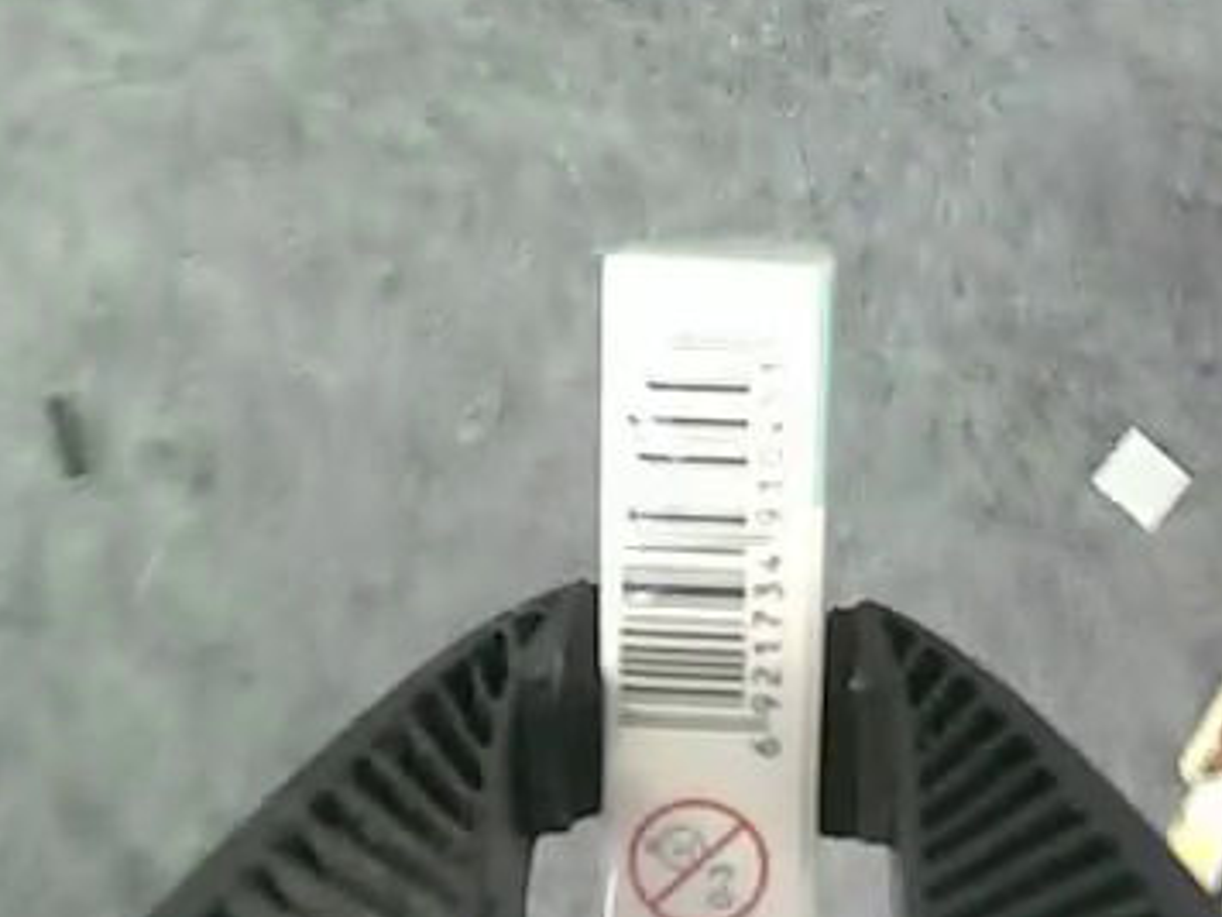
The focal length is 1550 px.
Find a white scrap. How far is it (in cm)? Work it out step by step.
Location: (1144, 475)
Opposite edges: (1109, 453), (1176, 507)
Apparent size = sqrt((1176 - 1109)^2 + (507 - 453)^2) = 86 px
Real size: about 1.4 cm
Distance from the camera = focal length * real size / apparent size = 1550 * 1.4 / 86 = 25.2 cm
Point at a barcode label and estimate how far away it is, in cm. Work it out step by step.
Location: (719, 564)
Opposite edges: (695, 730), (710, 339)
Apparent size = sqrt((710 - 695)^2 + (730 - 339)^2) = 391 px
Real size: about 3.2 cm
Distance from the camera = focal length * real size / apparent size = 1550 * 3.2 / 391 = 12.7 cm
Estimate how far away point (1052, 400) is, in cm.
27.0
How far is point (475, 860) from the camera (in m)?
0.101
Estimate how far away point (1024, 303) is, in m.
0.272
